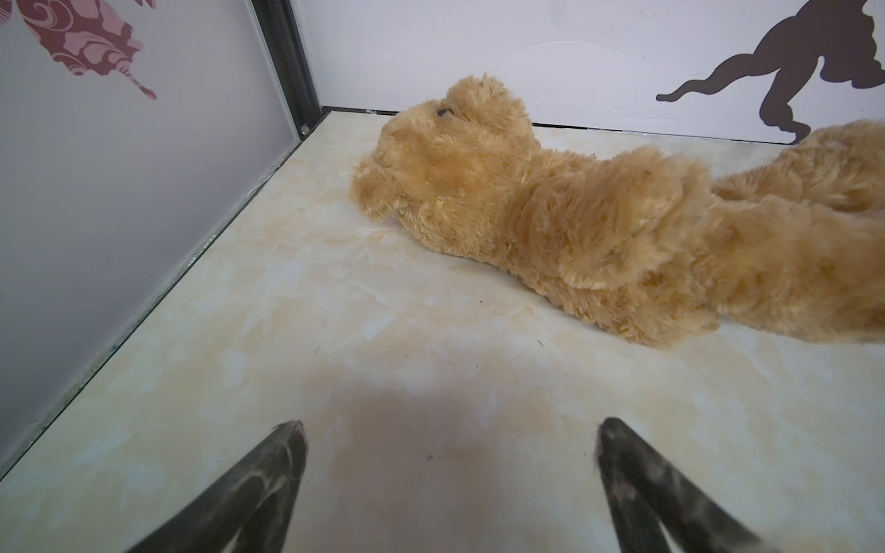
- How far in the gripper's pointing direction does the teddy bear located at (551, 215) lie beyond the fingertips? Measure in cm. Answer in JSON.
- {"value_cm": 8.8}
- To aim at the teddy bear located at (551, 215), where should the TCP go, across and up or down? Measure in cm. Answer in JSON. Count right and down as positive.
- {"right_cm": 5.5, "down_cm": -3.8}
